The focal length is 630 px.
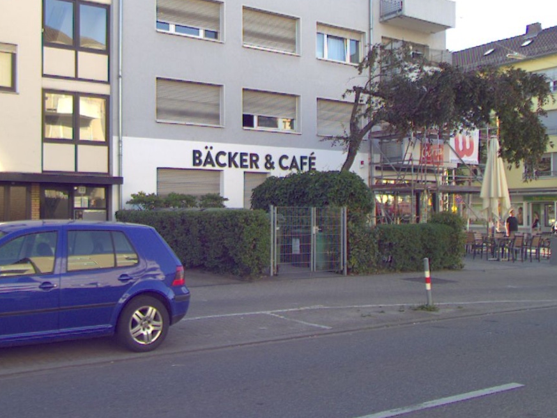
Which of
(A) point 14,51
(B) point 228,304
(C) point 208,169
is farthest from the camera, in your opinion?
(C) point 208,169

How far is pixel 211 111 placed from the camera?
21.6 meters

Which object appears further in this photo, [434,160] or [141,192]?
[434,160]

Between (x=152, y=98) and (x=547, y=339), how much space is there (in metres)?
14.9

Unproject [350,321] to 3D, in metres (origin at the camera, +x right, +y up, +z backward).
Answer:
(0.99, -1.52, -9.14)

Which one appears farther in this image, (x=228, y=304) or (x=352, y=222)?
(x=352, y=222)

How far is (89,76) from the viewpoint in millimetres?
18756

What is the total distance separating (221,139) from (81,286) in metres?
15.4

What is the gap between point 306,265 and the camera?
14.6m

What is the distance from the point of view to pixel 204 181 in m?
21.5

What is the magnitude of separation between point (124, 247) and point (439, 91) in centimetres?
1144

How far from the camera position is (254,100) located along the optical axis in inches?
898

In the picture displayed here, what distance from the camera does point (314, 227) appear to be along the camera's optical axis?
15972 mm

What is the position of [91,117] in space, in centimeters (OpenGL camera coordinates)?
(-612, 287, -1994)

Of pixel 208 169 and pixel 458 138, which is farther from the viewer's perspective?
pixel 458 138

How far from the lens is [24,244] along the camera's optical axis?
7.55 m

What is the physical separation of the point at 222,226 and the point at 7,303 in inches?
303

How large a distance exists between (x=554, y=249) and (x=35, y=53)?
16.9m

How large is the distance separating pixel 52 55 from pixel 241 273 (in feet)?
30.8

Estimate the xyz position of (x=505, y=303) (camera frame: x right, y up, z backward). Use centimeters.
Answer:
(374, -152, -1122)

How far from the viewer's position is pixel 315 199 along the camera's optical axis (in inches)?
640

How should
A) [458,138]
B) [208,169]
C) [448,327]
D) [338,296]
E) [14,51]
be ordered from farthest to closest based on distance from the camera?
[458,138], [208,169], [14,51], [338,296], [448,327]

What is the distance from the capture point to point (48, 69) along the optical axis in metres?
17.9
